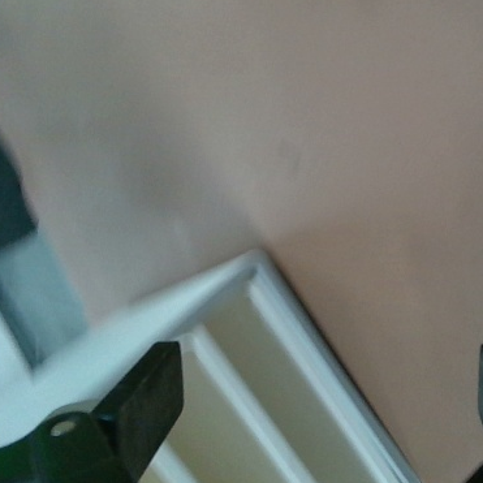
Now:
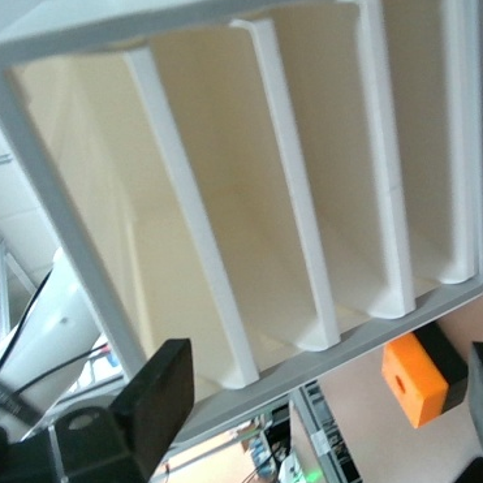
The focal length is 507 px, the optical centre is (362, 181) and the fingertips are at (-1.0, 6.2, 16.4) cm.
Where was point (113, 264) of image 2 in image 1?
out of view
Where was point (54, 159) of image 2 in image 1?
out of view
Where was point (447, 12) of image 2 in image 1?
[261, 306]
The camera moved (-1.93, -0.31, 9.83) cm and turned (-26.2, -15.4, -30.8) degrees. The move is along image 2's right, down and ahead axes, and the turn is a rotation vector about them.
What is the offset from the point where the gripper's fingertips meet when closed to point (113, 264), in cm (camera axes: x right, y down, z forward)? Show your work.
Same point in image 1: out of view, so can't triangulate
Depth: about 29.1 cm
Right of the camera: about -14.4 cm
Down from the camera: about 4.9 cm
Offset = (right, down, depth) - fingertips = (-14.4, 4.9, 29.1) - (-1.0, 6.2, 16.4) = (-13.4, -1.3, 12.7) cm
Between the fingers? no
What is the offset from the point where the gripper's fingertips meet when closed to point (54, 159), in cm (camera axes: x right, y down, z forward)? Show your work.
Same point in image 1: out of view, so can't triangulate
Depth: about 25.1 cm
Right of the camera: about -15.4 cm
Down from the camera: about -1.1 cm
Offset = (right, down, depth) - fingertips = (-15.4, -1.1, 25.1) - (-1.0, 6.2, 16.4) = (-14.4, -7.3, 8.7) cm
Between the fingers? no
